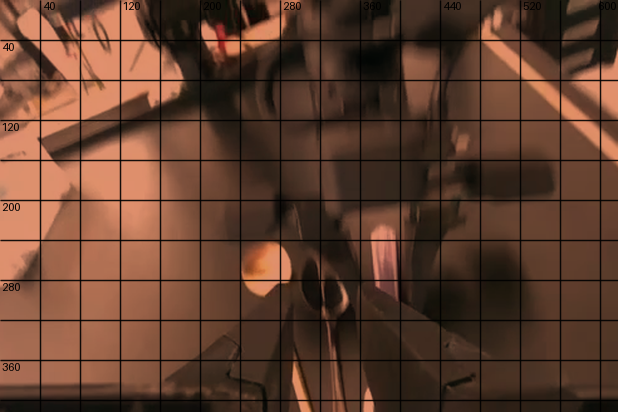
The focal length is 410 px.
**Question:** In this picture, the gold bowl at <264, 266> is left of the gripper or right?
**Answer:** Left.

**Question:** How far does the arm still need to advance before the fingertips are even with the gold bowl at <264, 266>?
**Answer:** Roughly 7.7 in.

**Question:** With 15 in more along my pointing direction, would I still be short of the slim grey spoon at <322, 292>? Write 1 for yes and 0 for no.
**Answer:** 0

